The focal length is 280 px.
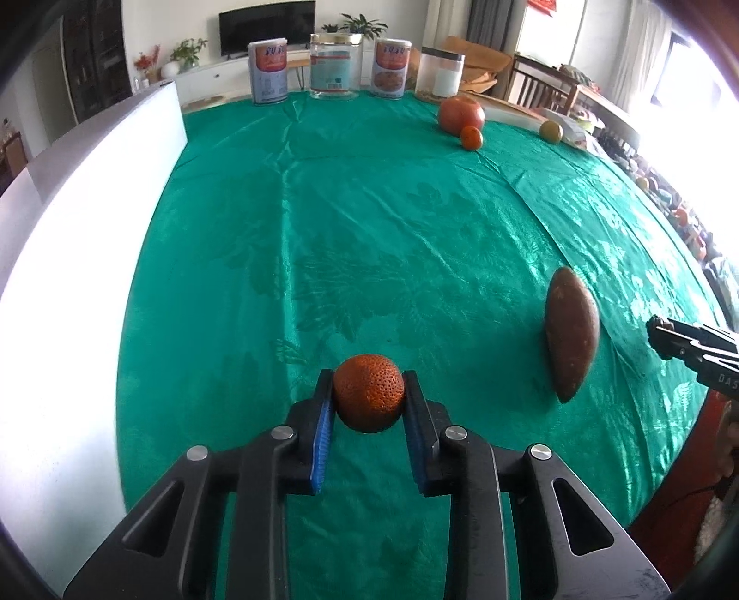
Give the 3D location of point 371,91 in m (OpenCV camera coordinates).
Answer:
(0.009, -0.396, 0.420)

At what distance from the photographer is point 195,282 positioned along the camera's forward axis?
166 mm

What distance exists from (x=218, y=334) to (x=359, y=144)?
25.5 centimetres

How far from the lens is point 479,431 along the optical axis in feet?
0.424

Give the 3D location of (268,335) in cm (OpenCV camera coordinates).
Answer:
(-5.4, 1.7, 15.1)

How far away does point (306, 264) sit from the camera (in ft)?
0.593

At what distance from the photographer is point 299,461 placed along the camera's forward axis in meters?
0.068

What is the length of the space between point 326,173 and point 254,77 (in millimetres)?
301

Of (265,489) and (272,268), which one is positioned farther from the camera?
(272,268)

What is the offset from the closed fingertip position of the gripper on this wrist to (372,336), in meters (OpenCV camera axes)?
(0.004, -0.018, 0.026)

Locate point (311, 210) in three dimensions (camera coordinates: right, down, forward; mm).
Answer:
(-43, -74, 212)

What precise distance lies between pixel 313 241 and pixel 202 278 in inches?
3.20

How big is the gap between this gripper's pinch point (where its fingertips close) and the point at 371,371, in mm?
32

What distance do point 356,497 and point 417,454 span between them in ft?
0.193

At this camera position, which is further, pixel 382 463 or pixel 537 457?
pixel 382 463

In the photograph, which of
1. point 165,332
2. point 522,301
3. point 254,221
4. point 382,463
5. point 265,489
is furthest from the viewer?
point 254,221

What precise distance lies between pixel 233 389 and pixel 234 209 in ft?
0.494

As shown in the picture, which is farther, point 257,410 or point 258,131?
point 258,131

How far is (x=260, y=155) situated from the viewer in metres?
0.262

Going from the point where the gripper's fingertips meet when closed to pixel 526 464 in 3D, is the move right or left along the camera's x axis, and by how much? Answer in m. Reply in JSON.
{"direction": "right", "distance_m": 0.045}

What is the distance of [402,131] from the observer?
32.1 centimetres

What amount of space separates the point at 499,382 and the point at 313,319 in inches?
4.41

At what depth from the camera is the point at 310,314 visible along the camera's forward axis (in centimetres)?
16.0

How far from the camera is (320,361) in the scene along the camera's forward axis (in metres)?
0.145

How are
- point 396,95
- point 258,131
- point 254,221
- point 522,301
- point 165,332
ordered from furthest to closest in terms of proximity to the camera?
point 396,95, point 258,131, point 254,221, point 522,301, point 165,332

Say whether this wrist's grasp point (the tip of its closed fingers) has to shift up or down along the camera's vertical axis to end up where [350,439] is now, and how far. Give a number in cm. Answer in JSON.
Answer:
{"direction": "down", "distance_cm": 2.9}

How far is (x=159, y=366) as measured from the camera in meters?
0.132
